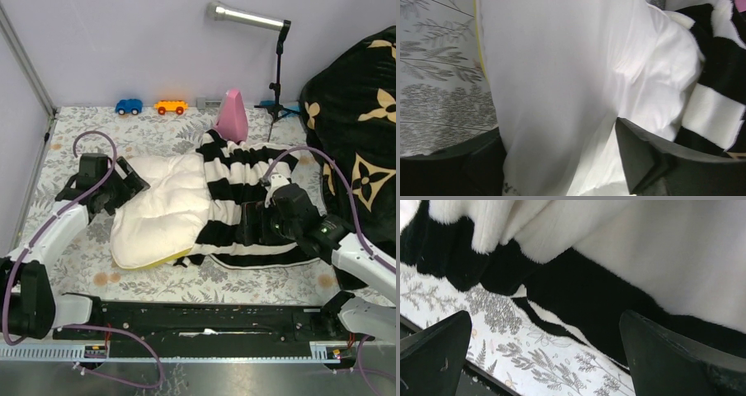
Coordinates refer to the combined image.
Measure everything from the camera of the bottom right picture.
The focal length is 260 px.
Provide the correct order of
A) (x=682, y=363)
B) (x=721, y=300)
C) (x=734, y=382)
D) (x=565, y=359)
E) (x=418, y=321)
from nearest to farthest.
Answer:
(x=734, y=382) → (x=682, y=363) → (x=721, y=300) → (x=565, y=359) → (x=418, y=321)

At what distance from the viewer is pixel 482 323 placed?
0.997 feet

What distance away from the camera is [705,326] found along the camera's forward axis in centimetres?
15.2

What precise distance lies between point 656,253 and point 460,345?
113 mm

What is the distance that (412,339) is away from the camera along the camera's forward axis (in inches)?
3.68

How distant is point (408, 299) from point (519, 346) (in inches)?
6.76

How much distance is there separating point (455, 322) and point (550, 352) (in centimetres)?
17.6

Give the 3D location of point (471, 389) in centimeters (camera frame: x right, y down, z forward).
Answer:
(-12.8, 11.5, 32.4)

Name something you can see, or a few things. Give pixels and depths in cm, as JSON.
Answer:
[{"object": "striped pillowcase", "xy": [675, 256], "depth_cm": 14.4}]

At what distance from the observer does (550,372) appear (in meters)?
0.29

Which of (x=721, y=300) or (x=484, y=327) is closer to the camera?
(x=721, y=300)

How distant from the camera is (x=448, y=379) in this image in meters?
0.11

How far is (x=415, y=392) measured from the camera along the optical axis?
84 mm

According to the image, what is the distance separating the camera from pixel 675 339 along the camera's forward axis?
10.2 centimetres

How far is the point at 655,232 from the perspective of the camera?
0.14 meters

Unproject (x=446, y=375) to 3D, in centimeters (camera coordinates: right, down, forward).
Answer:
(-5.5, 3.4, 11.0)

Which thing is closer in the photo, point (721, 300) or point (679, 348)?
point (679, 348)

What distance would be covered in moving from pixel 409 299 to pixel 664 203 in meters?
0.33
